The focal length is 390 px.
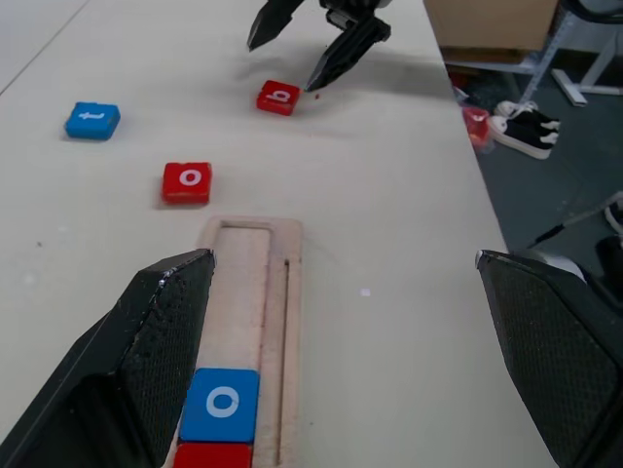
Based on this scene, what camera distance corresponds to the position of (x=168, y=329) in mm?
73

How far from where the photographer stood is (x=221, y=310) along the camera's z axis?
0.200m

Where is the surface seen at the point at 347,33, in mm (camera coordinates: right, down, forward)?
(27, -159, 299)

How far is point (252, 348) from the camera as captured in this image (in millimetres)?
190

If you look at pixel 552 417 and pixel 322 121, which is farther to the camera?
pixel 322 121

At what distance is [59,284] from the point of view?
0.667 feet

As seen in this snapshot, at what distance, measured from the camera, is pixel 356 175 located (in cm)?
27.8

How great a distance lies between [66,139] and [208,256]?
24.0 cm

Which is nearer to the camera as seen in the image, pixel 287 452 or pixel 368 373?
pixel 287 452

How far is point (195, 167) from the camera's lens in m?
0.254

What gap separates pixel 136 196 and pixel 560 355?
0.793 ft

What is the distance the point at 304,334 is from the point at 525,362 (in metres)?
0.130

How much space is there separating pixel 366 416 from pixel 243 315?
0.078m

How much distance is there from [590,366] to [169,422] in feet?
0.248

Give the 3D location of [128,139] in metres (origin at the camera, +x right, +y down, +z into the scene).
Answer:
(-0.134, -0.070, 0.277)

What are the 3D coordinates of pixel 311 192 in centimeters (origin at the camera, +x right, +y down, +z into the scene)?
(-0.1, -2.9, 26.3)

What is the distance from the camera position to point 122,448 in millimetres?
62

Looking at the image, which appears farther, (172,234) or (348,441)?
(172,234)

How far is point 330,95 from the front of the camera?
1.110ft

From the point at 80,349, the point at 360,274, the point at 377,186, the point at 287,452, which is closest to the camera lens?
the point at 80,349

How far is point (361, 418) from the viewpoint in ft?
0.581

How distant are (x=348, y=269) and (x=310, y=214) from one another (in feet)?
0.154

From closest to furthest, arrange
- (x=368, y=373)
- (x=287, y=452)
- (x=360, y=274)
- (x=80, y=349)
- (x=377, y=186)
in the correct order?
(x=80, y=349)
(x=287, y=452)
(x=368, y=373)
(x=360, y=274)
(x=377, y=186)
